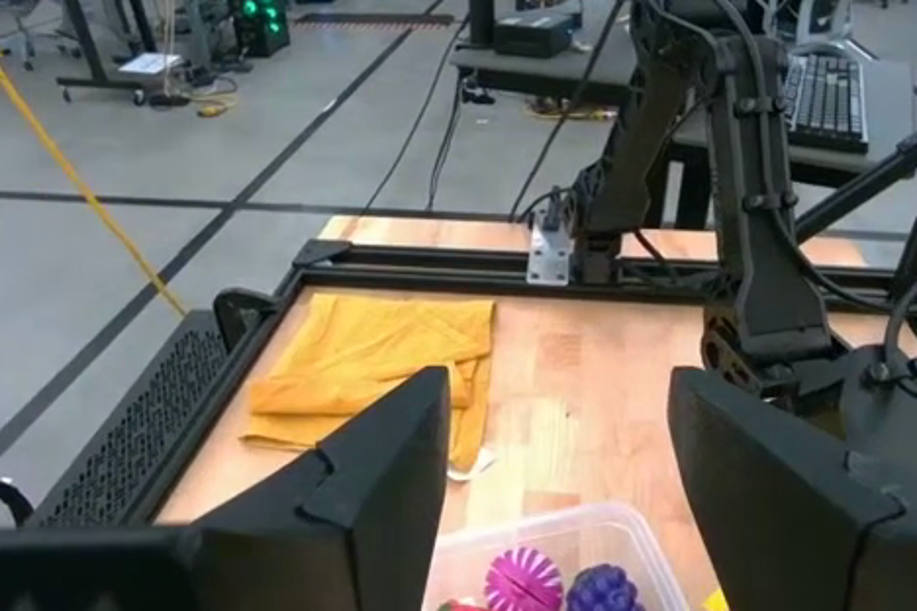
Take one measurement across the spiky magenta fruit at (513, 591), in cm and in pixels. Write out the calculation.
Actual span ≈ 5.3 cm
Edges: (484, 591), (563, 591)
Span in pixels = 563 - 484 = 79 px
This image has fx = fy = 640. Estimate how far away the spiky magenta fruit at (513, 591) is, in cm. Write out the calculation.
Distance from the camera = focal length · actual span / span in pixels = 640 · 5.3 / 79 = 42.9 cm
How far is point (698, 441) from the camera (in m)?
0.093
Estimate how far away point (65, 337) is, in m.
2.126
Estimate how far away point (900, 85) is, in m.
1.193
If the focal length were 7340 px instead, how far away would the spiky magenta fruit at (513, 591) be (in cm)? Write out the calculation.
Distance from the camera = focal length · actual span / span in pixels = 7340 · 5.3 / 79 = 492.4 cm
